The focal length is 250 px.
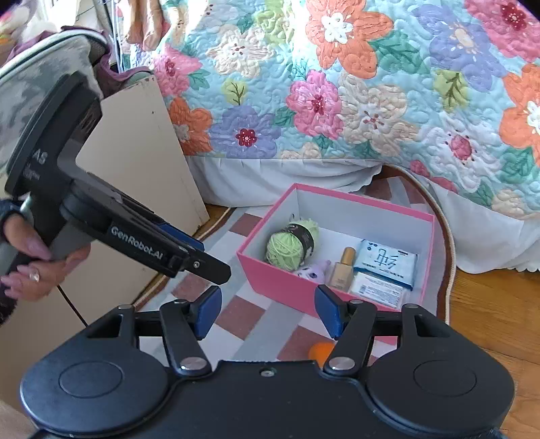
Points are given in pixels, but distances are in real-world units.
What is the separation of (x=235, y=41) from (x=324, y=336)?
627 millimetres

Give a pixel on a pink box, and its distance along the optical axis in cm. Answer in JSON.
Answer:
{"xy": [270, 270], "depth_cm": 37.2}

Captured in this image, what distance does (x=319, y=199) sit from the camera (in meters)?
0.496

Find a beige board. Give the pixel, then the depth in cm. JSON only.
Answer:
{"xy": [135, 162], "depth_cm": 43.2}

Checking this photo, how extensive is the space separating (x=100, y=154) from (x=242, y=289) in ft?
1.219

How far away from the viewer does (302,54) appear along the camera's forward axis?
1.367 feet

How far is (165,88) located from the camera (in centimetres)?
50.5

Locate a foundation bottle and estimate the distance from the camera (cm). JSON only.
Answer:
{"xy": [343, 270], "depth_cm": 42.4}

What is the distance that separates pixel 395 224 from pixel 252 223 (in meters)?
0.330

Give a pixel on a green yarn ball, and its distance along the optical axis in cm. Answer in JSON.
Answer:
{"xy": [287, 247], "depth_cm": 42.0}

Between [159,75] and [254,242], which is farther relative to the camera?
[159,75]

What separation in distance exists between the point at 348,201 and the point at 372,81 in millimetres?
229

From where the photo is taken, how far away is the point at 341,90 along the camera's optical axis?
1.244ft

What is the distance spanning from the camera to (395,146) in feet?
1.285

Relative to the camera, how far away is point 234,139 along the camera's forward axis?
0.561 meters

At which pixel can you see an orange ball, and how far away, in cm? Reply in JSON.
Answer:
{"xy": [321, 351], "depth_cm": 32.9}

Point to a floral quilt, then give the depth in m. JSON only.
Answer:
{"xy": [338, 101], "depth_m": 0.405}

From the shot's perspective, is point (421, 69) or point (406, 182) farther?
point (406, 182)

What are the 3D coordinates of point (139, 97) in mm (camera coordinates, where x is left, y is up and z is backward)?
(249, 265, -389)

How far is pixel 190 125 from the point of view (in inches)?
21.29

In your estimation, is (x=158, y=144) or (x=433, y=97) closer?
(x=433, y=97)

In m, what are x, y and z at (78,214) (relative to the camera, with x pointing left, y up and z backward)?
(0.104, 0.011, -0.109)

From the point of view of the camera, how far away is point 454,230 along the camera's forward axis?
0.376 meters
